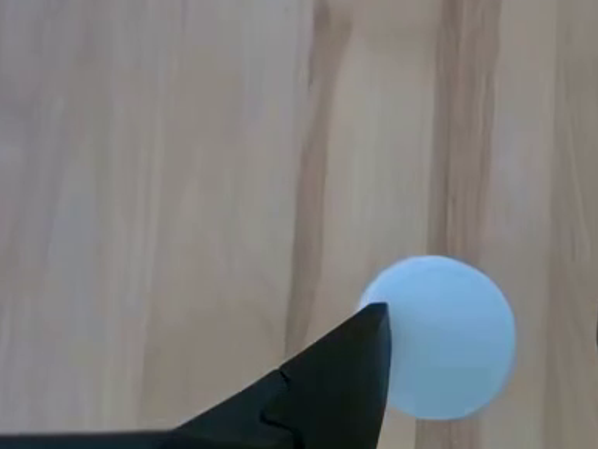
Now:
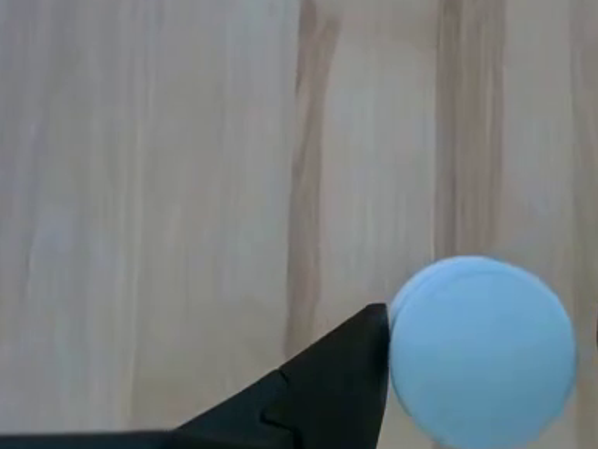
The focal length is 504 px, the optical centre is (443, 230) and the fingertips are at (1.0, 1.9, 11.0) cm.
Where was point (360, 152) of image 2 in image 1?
[363, 148]
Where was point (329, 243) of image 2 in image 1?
[331, 230]
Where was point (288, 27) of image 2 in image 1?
[303, 27]
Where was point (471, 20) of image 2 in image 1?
[469, 31]
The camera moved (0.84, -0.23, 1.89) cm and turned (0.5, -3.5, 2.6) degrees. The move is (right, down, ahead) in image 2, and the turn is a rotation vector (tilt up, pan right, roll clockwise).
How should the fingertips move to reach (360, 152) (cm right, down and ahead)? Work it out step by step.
Same point in image 1: (363, 148)
Lens distortion: small
Corrected for the turn = (363, 148) rotated by (-0.5, 3.5, -2.6) degrees = (391, 156)
Parallax in x = 391 - 360 = 31 px
Pixels from centre = 391 - 443 = -52 px
Depth = (focal length * move right - pixels from centre * move ahead) / parallax = (504 * 0.84 - (-52) * 1.89) / 31 = (423.36 - (-98.28)) / 31 = 521.64 / 31 = 16.8 cm
Right of the camera = (x - centre x) * depth / focal length = (360 - 443) * 16.8 / 504 = -2.8 cm
Down from the camera = (y - centre y) * depth / focal length = (152 - 230) * 16.8 / 504 = -2.6 cm
From the fingertips = (right, down, depth) - fingertips = (-2.8, -2.6, 16.8) - (1.0, 1.9, 11.0) = (-3.8, -4.5, 5.8) cm
Would closing now pinch that exact spot? no
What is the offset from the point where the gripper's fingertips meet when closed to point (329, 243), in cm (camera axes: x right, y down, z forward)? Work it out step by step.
Same point in image 1: (331, 230)
Lens distortion: small
Corrected for the turn = (331, 230) rotated by (-0.5, 3.5, -2.6) degrees = (363, 239)
Parallax in x = 363 - 329 = 34 px
Pixels from centre = 363 - 443 = -80 px
Depth = (focal length * move right - pixels from centre * move ahead) / parallax = (504 * 0.84 - (-80) * 1.89) / 34 = (423.36 - (-151.2)) / 34 = 574.56 / 34 = 16.9 cm
Right of the camera = (x - centre x) * depth / focal length = (329 - 443) * 16.9 / 504 = -3.8 cm
Down from the camera = (y - centre y) * depth / focal length = (243 - 230) * 16.9 / 504 = 0.4 cm
From the fingertips = (right, down, depth) - fingertips = (-3.8, 0.4, 16.9) - (1.0, 1.9, 11.0) = (-4.8, -1.5, 5.9) cm
Would closing now pinch that exact spot? no
